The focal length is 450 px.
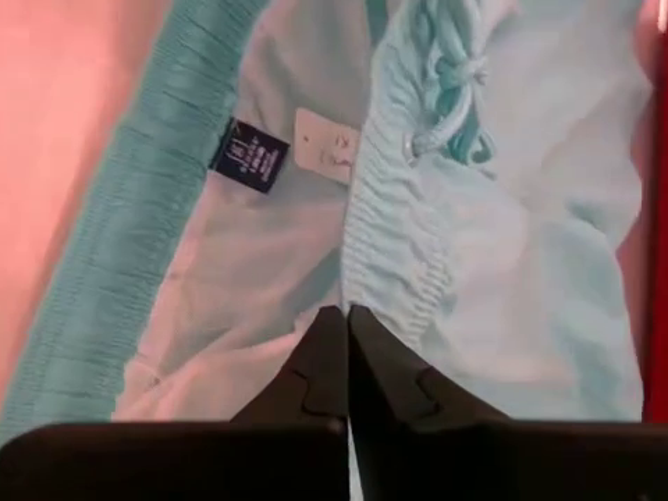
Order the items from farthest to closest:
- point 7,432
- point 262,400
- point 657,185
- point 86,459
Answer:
1. point 657,185
2. point 7,432
3. point 262,400
4. point 86,459

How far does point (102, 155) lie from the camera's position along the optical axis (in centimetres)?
19.8

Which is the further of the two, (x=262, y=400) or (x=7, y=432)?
(x=7, y=432)

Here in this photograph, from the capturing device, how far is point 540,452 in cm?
3.6

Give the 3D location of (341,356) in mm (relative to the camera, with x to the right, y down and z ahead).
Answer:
(1, 18, 78)

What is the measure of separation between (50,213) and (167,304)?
65mm

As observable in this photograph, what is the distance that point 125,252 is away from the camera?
0.20 m

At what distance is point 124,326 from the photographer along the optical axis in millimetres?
203

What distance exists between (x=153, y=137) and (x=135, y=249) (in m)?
0.05

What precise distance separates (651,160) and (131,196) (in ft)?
1.53

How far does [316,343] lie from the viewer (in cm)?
8.4

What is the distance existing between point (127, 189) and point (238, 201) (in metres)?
0.05

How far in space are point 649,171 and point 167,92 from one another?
0.44 metres

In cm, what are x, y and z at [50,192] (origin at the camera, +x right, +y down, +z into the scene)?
(-12.3, -2.5, 18.6)

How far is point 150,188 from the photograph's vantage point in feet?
0.68

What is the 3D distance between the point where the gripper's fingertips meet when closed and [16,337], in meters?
0.15

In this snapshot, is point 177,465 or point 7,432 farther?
point 7,432

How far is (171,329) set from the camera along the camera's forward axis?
0.21 m

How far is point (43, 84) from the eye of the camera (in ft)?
0.61

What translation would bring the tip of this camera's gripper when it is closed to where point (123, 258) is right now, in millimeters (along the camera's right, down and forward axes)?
(-99, -16, 92)

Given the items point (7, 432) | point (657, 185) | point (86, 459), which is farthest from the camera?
point (657, 185)

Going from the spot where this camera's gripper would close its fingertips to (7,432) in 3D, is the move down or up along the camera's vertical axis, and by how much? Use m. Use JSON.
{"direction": "down", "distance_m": 0.057}

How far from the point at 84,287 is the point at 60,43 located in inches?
4.25

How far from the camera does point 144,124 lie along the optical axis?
20.6cm

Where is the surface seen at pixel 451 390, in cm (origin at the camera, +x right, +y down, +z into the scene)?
(1.7, 2.1, 6.8)

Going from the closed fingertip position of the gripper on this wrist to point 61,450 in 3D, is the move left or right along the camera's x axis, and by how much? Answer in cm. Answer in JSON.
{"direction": "left", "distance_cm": 2.3}

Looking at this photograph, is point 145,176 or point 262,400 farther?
point 145,176
